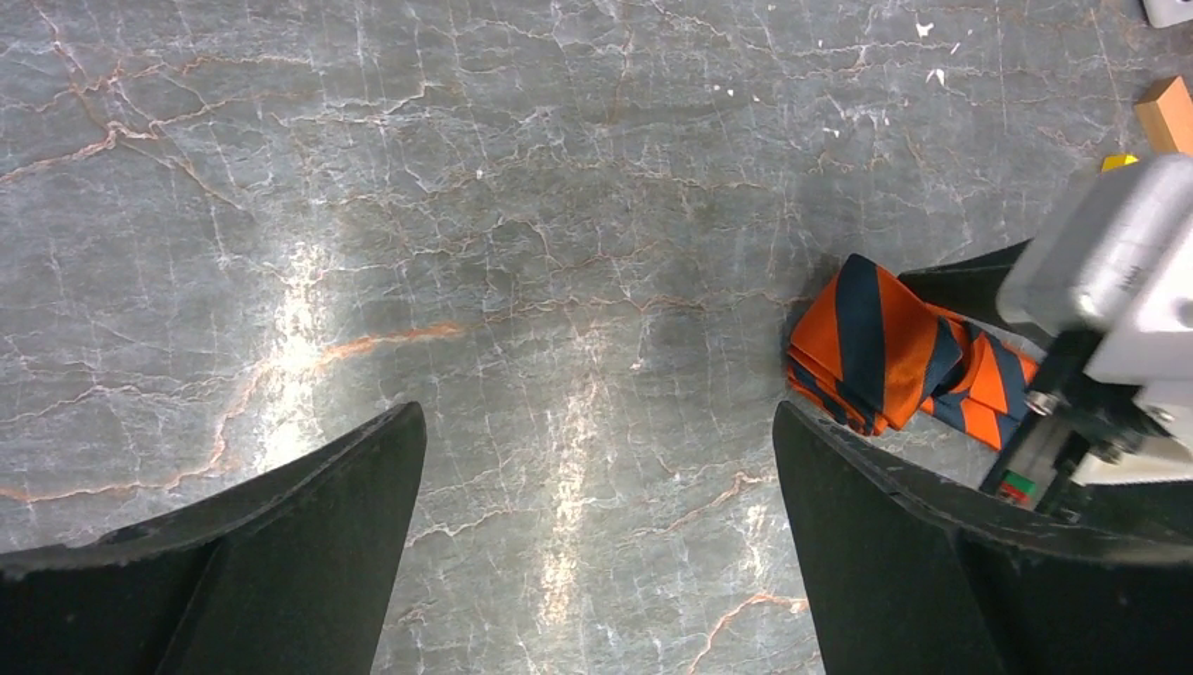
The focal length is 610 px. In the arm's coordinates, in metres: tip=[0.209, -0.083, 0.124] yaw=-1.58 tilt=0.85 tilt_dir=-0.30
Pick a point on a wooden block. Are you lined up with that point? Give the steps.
Wooden block: at (1165, 104)
Where the gripper would land if it went straight down: (516, 364)
Gap right in the image ~ 0.377 m
Gap up in the image ~ 0.136 m
Image right, in the arm's axes = (cos(yaw), sin(yaw)) = (cos(-1.58), sin(-1.58)) = (-0.009, -1.000)
Image up, in the arm's axes = (-sin(yaw), cos(yaw)) = (1.000, -0.009)
Move = gap right * image right + gap up * image up = 0.377 * (-0.009, -1.000) + 0.136 * (1.000, -0.009) = (0.133, -0.378) m
Target = tip + move = (0.209, -0.083) + (0.133, -0.378) = (0.342, -0.461) m
Length of the move = sqrt(0.133**2 + (-0.378)**2) = 0.401 m
Lined up (within 0.02 m)? 0.401 >= 0.02, so no
